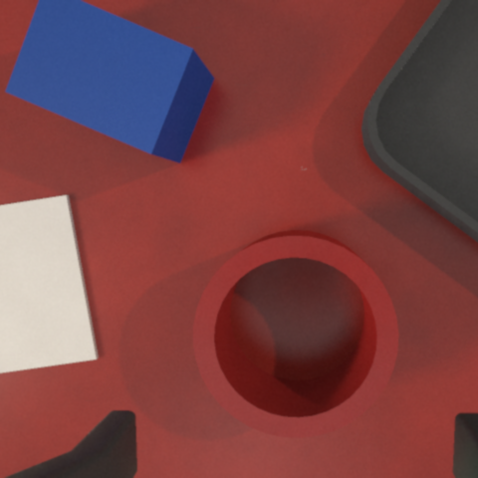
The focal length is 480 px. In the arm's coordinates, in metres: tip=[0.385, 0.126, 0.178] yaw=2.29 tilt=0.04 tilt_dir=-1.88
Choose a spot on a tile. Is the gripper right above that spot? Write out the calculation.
Tile: pixel (1, 288)
Where the gripper would land: (300, 325)
Error right in the picture: about -0.169 m
Error up in the picture: about 0.021 m
Picture right, in the arm's axes = (cos(yaw), sin(yaw)) = (cos(2.29), sin(2.29)) = (-0.659, 0.752)
Picture up, in the arm's axes = (-sin(yaw), cos(yaw)) = (-0.752, -0.659)
Move = error right * picture right + error up * picture up = -0.169 * (-0.659, 0.752) + 0.021 * (-0.752, -0.659) = (0.096, -0.141) m
Target = tip + move = (0.385, 0.126) + (0.096, -0.141) = (0.481, -0.015) m
Length of the move = sqrt(0.096^2 + (-0.141)^2) = 0.171 m
Lined up (within 0.02 m)? 0.171 >= 0.02, so no
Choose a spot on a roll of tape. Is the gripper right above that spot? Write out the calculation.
Roll of tape: pixel (285, 396)
Where the gripper would land: (300, 325)
Error right in the picture: about -0.008 m
Error up in the picture: about -0.032 m
Picture right, in the arm's axes = (cos(yaw), sin(yaw)) = (cos(2.29), sin(2.29)) = (-0.659, 0.752)
Picture up, in the arm's axes = (-sin(yaw), cos(yaw)) = (-0.752, -0.659)
Move = error right * picture right + error up * picture up = -0.008 * (-0.659, 0.752) + (-0.032) * (-0.752, -0.659) = (0.029, 0.015) m
Target = tip + move = (0.385, 0.126) + (0.029, 0.015) = (0.414, 0.141) m
Length of the move = sqrt(0.029^2 + 0.015^2) = 0.033 m
Lined up (within 0.02 m)? 0.033 >= 0.02, so no
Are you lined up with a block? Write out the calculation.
Block: pixel (112, 77)
Where the gripper would land: (300, 325)
Error right in the picture: about -0.084 m
Error up in the picture: about 0.126 m
Picture right, in the arm's axes = (cos(yaw), sin(yaw)) = (cos(2.29), sin(2.29)) = (-0.659, 0.752)
Picture up, in the arm's axes = (-sin(yaw), cos(yaw)) = (-0.752, -0.659)
Move = error right * picture right + error up * picture up = -0.084 * (-0.659, 0.752) + 0.126 * (-0.752, -0.659) = (-0.039, -0.146) m
Target = tip + move = (0.385, 0.126) + (-0.039, -0.146) = (0.346, -0.020) m
Length of the move = sqrt((-0.039)^2 + (-0.146)^2) = 0.151 m
Lined up (within 0.02 m)? 0.151 >= 0.02, so no
